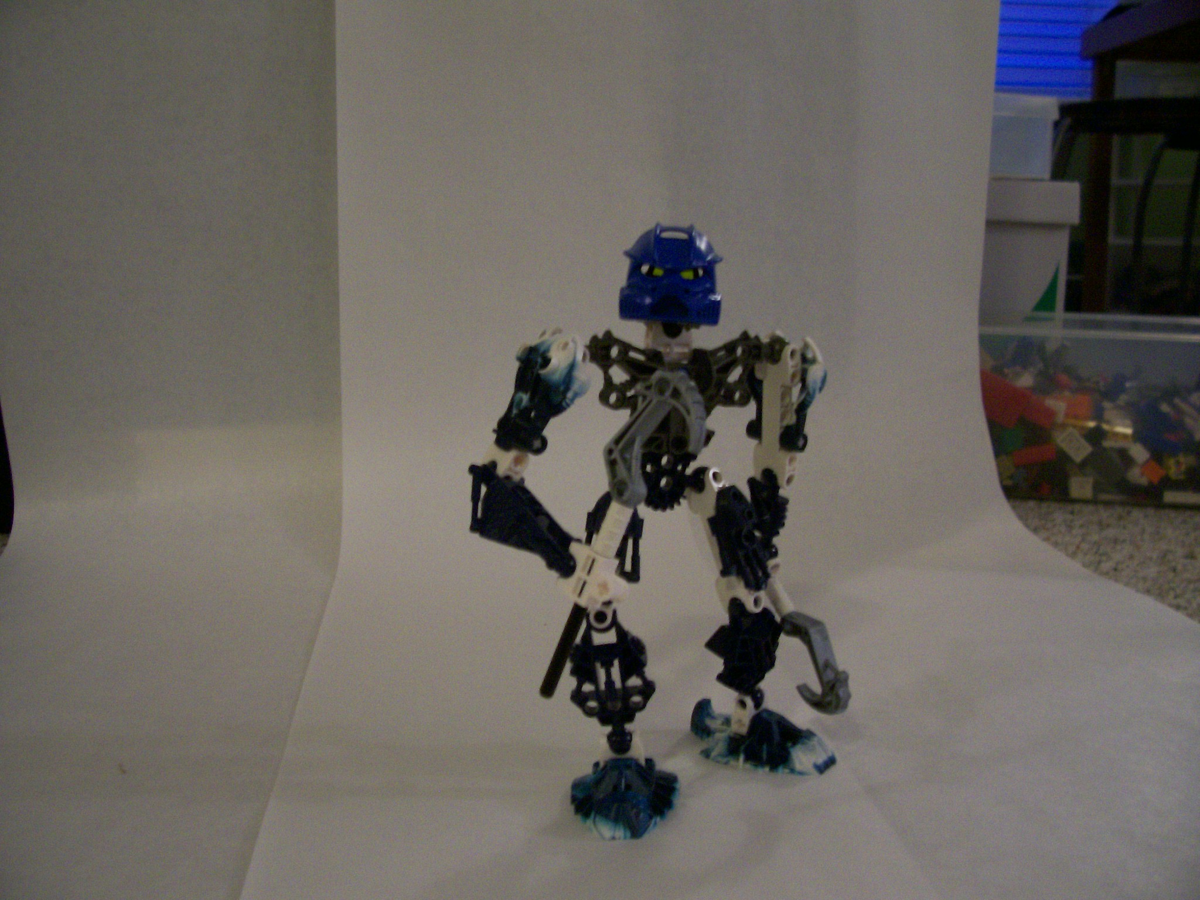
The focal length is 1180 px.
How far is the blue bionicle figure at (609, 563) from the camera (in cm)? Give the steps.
Edges: (655, 224), (655, 825)
Actual size ≈ 21.0 cm
Size in pixels = 825 − 224 = 601 px
Depth = focal length × actual size ÷ size in pixels = 1180 × 21.0 ÷ 601 = 41.2 cm
